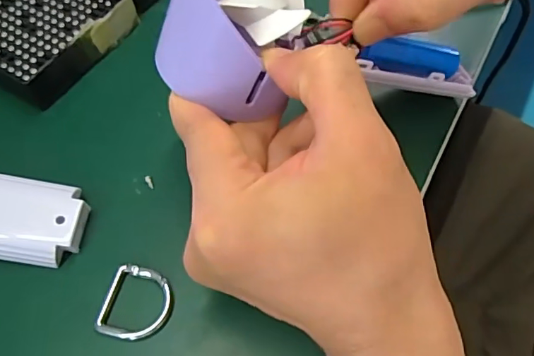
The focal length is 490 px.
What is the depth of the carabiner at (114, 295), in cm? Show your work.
Edge pixels: (150, 268), (121, 341)
True size ≈ 3.7 cm
Size in the image = √((150 - 121)² + (341 - 268)²) = 79 px
Depth = focal length · true size / size in the image = 490 · 3.7 / 79 = 22.9 cm
